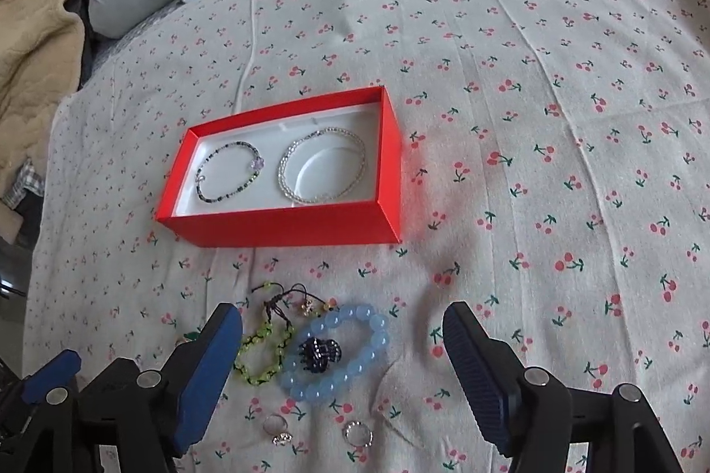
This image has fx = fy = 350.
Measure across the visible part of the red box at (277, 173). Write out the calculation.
True size ~ 10.9 cm
Opposite edges: (276, 104), (280, 246)
Size in pixels = sqrt((280 - 276)**2 + (246 - 104)**2) = 142 px
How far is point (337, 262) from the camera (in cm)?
23.9
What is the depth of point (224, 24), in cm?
41.7
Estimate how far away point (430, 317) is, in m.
0.199
